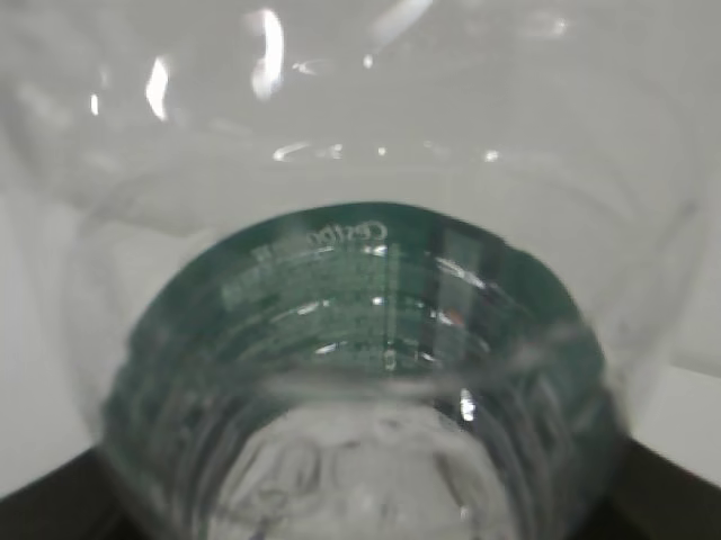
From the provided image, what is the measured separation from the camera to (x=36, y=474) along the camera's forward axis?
0.303m

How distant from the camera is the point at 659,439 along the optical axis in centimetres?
35.4

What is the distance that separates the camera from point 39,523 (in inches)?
2.41

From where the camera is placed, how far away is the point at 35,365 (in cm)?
36.5

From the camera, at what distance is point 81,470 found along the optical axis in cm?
7.4

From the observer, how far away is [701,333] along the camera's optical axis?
40.4 cm

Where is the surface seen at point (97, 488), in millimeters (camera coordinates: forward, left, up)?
(69, 33, -30)

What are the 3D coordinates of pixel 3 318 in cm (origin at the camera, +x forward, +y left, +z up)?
(39.6, 25.5, -4.9)

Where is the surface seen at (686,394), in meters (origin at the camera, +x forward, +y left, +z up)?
(0.388, -0.225, -0.100)

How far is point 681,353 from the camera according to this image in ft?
1.380

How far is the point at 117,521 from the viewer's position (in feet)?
0.203

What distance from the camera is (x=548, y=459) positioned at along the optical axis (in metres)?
0.078

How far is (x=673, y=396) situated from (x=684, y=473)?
36.5 centimetres
